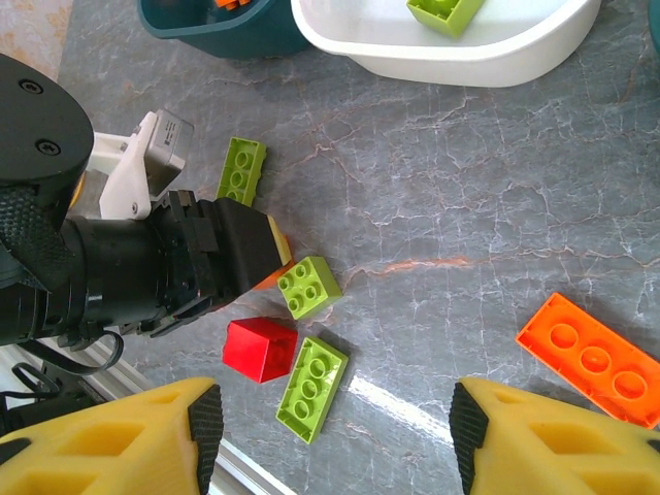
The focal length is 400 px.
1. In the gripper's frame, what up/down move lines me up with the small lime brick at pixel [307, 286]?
In the end effector's frame, the vertical correction needed to align with the small lime brick at pixel [307, 286] is 6.7 cm down.
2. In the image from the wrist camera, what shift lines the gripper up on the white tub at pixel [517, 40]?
To aim the arm at the white tub, jog it 7.4 cm right and 7.6 cm up.
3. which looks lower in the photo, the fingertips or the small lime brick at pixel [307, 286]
The fingertips are lower in the photo.
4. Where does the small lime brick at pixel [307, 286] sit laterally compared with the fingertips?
Compared with the fingertips, the small lime brick at pixel [307, 286] sits off to the side by 1.8 cm left.
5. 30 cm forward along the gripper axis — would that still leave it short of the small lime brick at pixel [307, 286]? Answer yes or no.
No.
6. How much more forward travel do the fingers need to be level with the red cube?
Only counting the approach direction, the red cube is forward of the fingertip plane by 14.3 cm.
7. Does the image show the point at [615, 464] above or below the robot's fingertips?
In the image, the point at [615, 464] is below the robot's fingertips.
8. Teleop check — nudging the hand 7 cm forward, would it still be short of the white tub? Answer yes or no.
Yes.
